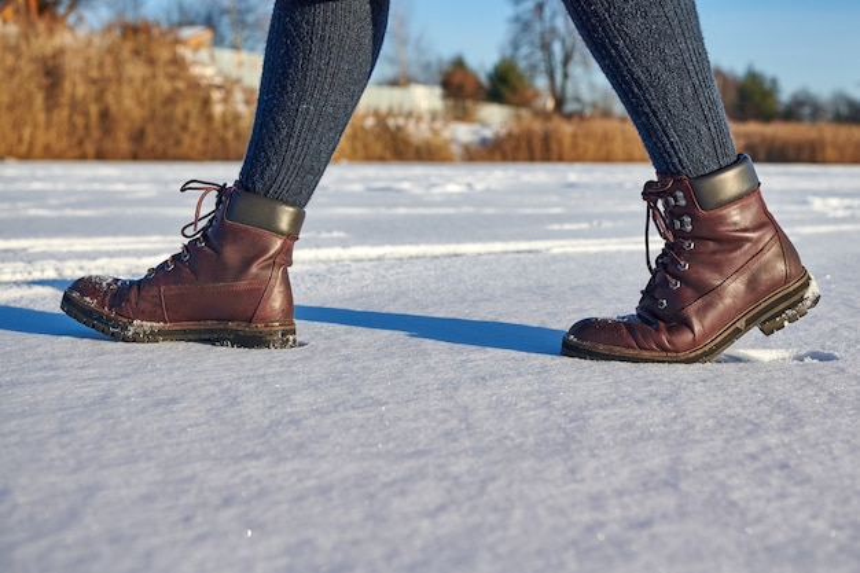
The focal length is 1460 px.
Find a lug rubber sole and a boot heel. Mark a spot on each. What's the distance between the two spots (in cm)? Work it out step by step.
Lug rubber sole: at (724, 338), depth ≈ 153.4 cm
Boot heel: at (258, 338), depth ≈ 160.5 cm
Difference in the image plane ≈ 49.9 cm
Depth difference = 160.5 - 153.4 = 7.1 cm
Straight-line distance = sqrt(difference in the image plane^2 + depth difference^2) = sqrt(49.9^2 + 7.1^2) = 50.4 cm
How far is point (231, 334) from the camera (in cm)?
162.3
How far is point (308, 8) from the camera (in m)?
1.63
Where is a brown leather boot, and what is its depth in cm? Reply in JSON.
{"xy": [705, 274], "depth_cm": 154.1}
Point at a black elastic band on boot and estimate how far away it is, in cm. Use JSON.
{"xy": [264, 213], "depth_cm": 162.6}
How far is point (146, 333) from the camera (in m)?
1.63
